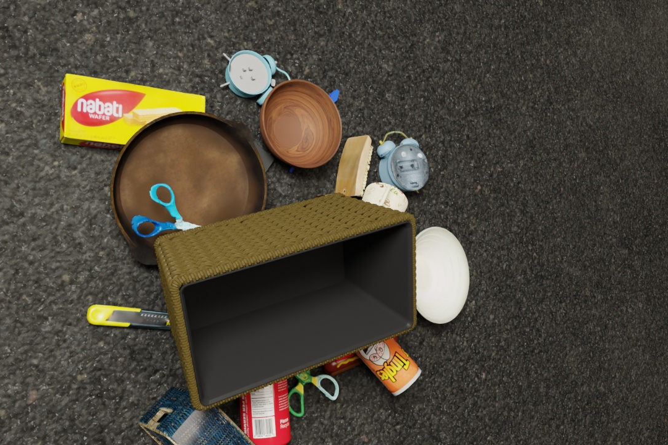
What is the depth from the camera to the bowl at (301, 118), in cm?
95.1
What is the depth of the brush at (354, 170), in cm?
101.6
